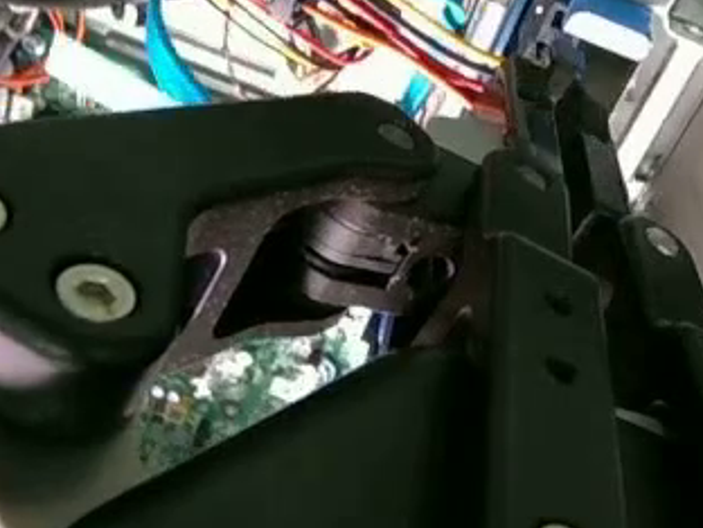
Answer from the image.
| the point at (212, 326) range from camera | 108 millimeters |
| farther one between the point at (636, 197) and the point at (14, 330) | the point at (636, 197) |
| the point at (179, 517) distance from lens | 67 millimeters |
| shallower of the point at (611, 147) and the point at (176, 515) | the point at (176, 515) |
| the point at (688, 224) depth | 302 millimeters |
